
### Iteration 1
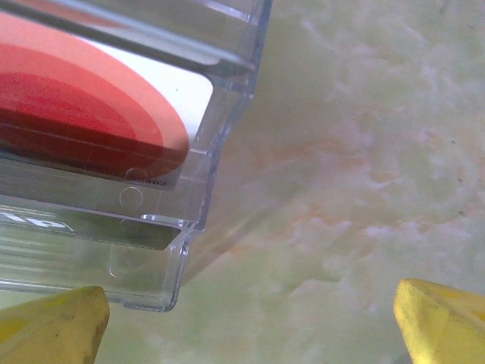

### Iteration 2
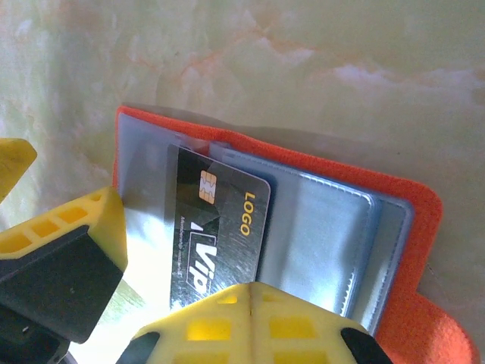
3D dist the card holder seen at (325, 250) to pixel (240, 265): 3.5 cm.
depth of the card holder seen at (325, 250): 9.2 cm.
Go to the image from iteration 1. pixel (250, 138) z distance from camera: 13.2 cm.
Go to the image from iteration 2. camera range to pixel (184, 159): 12.2 cm.
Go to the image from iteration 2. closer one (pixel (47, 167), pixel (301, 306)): Pixel (301, 306).
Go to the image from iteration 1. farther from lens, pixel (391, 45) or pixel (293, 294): Pixel (391, 45).
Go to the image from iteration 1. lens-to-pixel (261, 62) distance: 13.8 cm.
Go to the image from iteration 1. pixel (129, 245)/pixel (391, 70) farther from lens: Pixel (391, 70).
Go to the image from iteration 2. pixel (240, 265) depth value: 11.2 cm.
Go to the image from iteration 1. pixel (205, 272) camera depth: 11.9 cm.
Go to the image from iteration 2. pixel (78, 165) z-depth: 19.2 cm.
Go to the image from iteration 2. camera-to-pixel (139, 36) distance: 13.5 cm.
